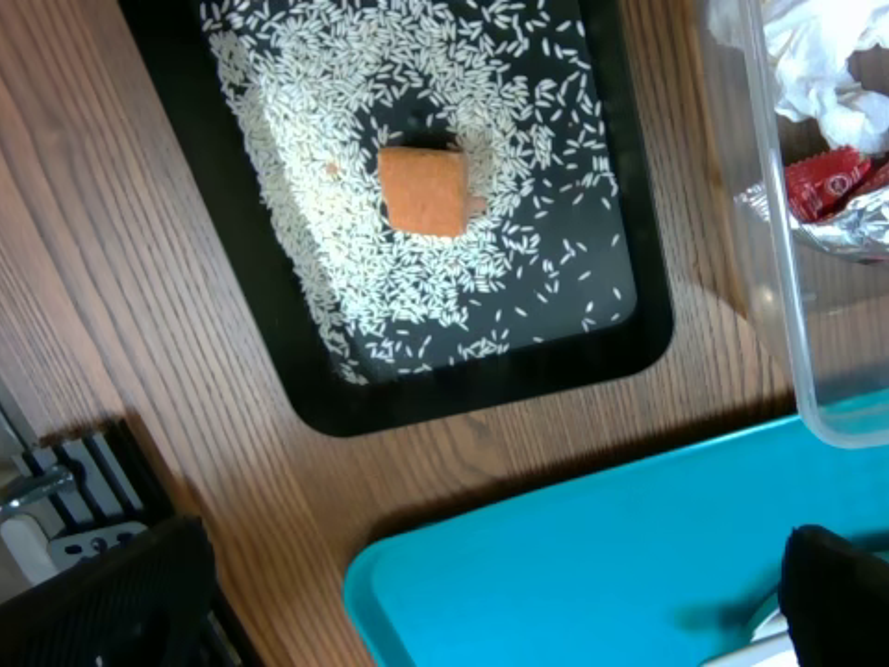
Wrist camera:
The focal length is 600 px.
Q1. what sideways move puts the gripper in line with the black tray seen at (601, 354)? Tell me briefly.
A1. Maybe 2.0 inches right.

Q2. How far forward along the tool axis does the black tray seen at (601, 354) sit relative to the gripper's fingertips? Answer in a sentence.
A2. It's 7.7 inches.

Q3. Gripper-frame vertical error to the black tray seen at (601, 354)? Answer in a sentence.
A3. Shift 2.7 inches down.

